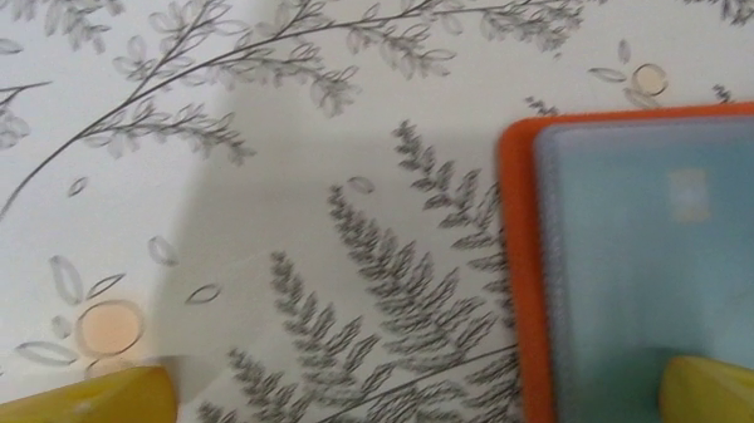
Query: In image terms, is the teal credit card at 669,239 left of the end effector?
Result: no
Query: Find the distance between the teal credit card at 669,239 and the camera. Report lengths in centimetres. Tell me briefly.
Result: 9.9 cm, roughly.
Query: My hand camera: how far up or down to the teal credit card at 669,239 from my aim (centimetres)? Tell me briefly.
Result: Around 2.3 cm up, I think.
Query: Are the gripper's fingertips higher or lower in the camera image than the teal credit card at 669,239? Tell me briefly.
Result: In the camera image, the gripper's fingertips appear lower than the teal credit card at 669,239.
